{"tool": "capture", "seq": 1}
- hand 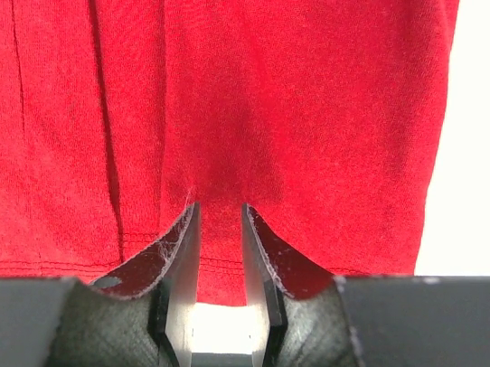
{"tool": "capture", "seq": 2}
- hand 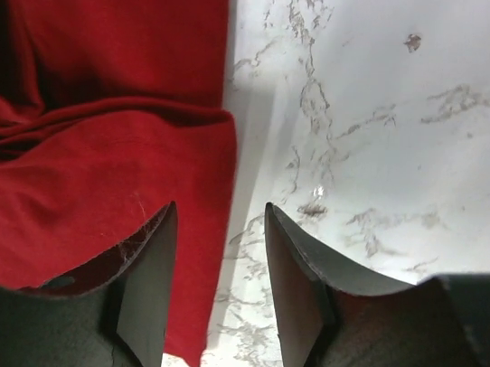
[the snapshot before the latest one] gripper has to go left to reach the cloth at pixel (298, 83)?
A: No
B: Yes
A

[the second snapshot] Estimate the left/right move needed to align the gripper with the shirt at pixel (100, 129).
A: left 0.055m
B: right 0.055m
A

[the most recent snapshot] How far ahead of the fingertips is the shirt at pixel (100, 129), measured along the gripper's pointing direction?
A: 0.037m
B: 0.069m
A

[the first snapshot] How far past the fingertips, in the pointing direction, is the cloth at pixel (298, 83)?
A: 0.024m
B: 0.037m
B

